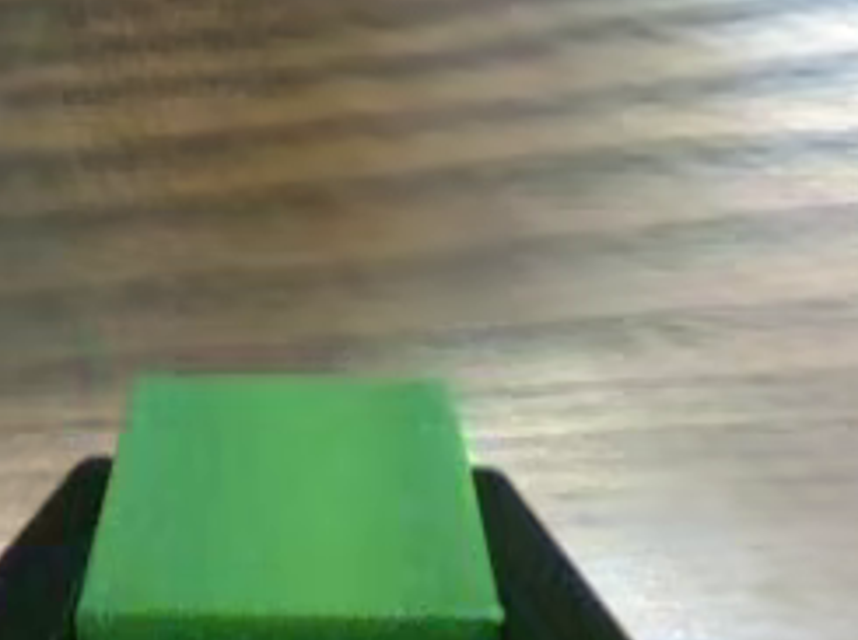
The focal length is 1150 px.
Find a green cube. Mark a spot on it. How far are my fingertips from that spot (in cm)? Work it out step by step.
Where the fingertips would meet: pixel (285, 532), depth ≈ 9.9 cm
Green cube: pixel (292, 617), depth ≈ 7.2 cm
Forward = object depth - fingertip depth = 7.2 - 9.9 = -2.7 cm
Right of the fingertips ≈ 0.0 cm
Down from the fingertips ≈ -0.3 cm
Distance = sqrt(forward^2 + right^2 + down^2) = sqrt((-2.7)^2 + 0.0^2 + (-0.3)^2) = 2.7 cm
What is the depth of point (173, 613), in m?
0.07
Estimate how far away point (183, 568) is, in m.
0.07
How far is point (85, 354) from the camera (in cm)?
12.1
